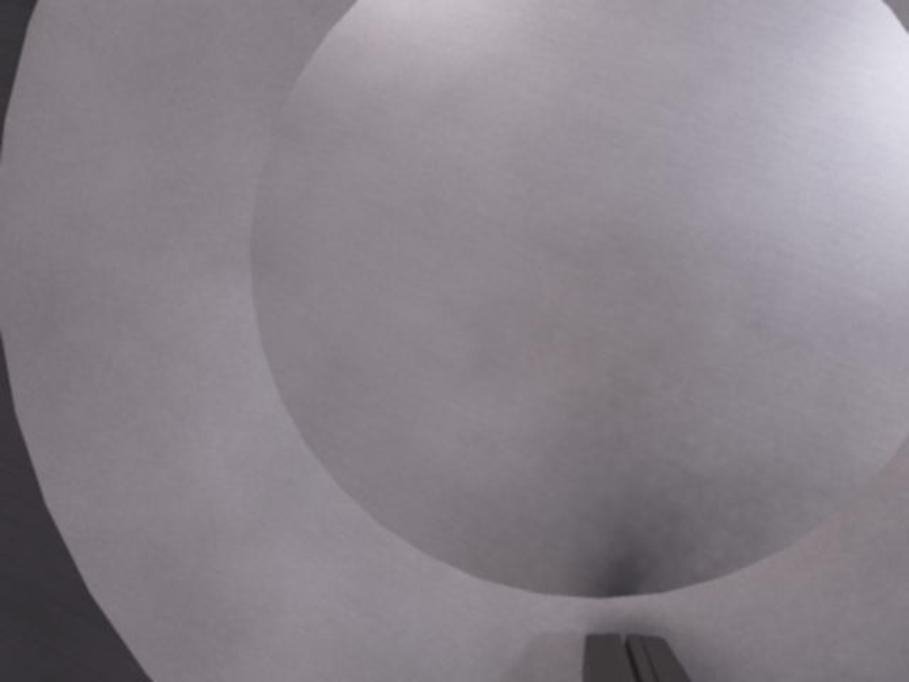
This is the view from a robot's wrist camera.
Is the gripper going to be short of the plate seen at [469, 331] even after moving 1cm in the direction it points? Yes or no? yes
Need depth of pixel [703, 415] from the camera. (Unit: centimetres) Tell me briefly. Depth: 11.2cm.
How much higher or lower than the tool line is pixel [583, 445], as seen by the wrist camera (centimetres)? Answer in a sentence. Go 3.0cm up.
Distance the end effector must still advance to draw even with pixel [583, 445] (centimetres)? Tell me briefly. 2.0cm in the pointing direction.
Give the horizontal offset in the image from the fingertips to the plate. (Unit: centimetres) Tell me briefly. Approximately 2.7cm left.
Left/right offset of pixel [10, 27] with respect to the end effector (centimetres)? Tell me briefly. For pixel [10, 27]: 14.1cm left.
If the gripper were to line up with pixel [703, 415], would it shift left or right? Tell me briefly. Right for pixel [703, 415].
